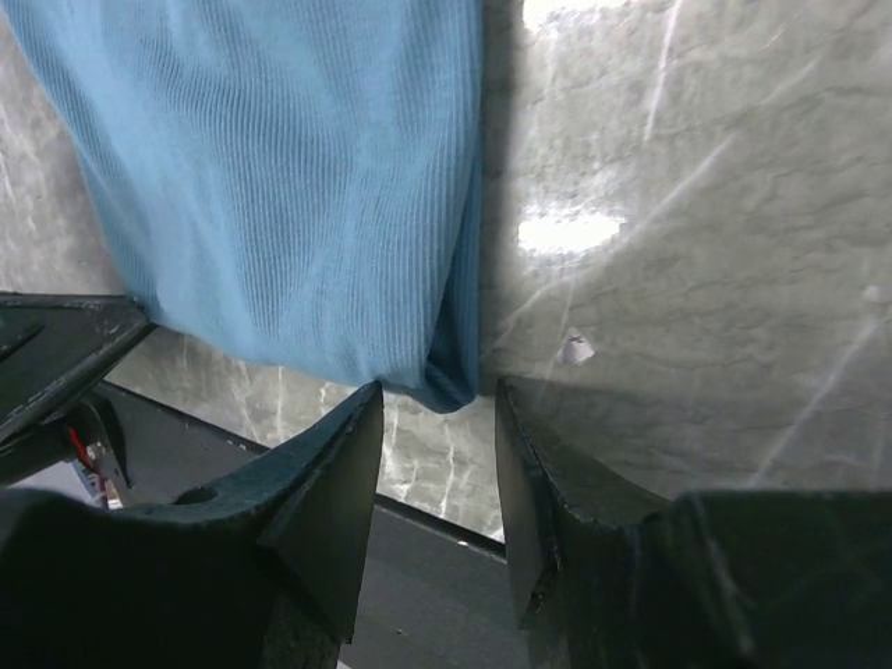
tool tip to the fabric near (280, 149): 3.2 inches
